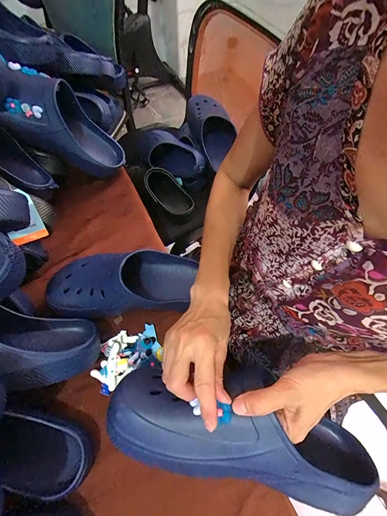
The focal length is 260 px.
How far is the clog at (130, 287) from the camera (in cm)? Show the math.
Edges: (46, 288), (195, 279)
Physical span ≈ 24.3 cm
Span in the image = √((195 − 46)² + (288 − 279)²) = 149 px
Depth = focal length × physical span ÷ span in the image = 260 × 24.3 ÷ 149 = 42.4 cm
